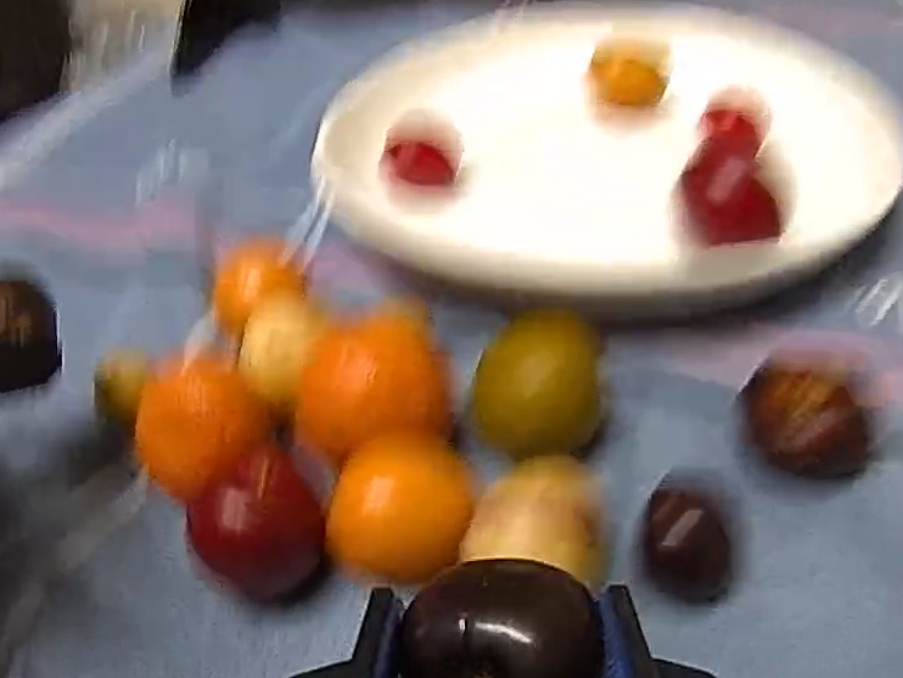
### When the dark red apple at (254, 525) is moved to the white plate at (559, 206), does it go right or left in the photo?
Right

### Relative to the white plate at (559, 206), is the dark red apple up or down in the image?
Down

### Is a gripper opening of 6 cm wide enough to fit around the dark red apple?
Yes

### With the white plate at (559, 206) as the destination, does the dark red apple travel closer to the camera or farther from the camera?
Farther

